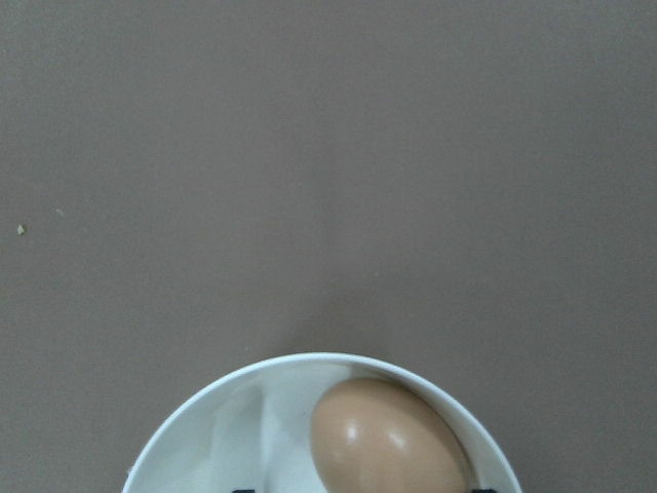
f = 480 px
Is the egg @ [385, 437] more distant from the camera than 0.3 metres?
No
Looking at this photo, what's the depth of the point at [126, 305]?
Around 0.184 metres
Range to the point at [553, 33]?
Around 0.186 metres
